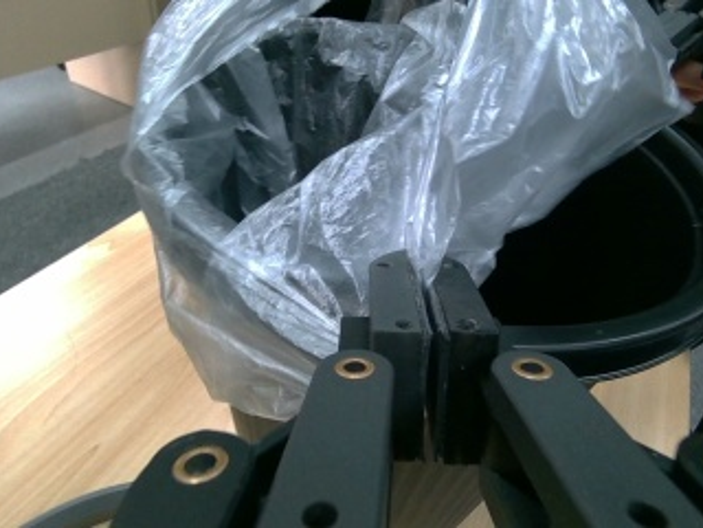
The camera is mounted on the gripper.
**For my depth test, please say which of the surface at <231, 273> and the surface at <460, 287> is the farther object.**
The surface at <231, 273>

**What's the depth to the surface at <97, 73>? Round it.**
About 82 inches

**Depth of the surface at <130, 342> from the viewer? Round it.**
About 17 inches

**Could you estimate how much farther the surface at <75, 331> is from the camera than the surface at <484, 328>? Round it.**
About 14 inches

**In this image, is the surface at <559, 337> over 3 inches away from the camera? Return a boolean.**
True

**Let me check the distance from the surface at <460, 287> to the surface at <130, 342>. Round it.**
About 16 inches

